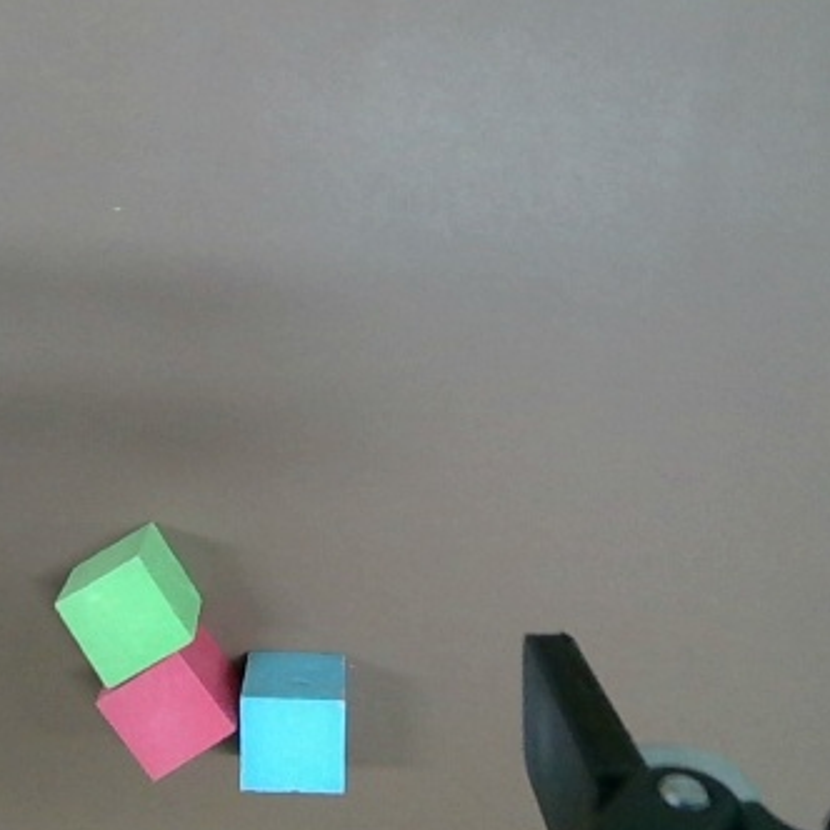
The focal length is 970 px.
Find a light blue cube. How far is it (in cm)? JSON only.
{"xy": [291, 703], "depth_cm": 56.3}
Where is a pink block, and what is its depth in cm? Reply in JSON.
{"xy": [176, 711], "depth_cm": 56.0}
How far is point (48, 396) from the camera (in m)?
0.600
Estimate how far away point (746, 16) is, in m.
0.571
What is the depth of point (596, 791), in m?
0.114
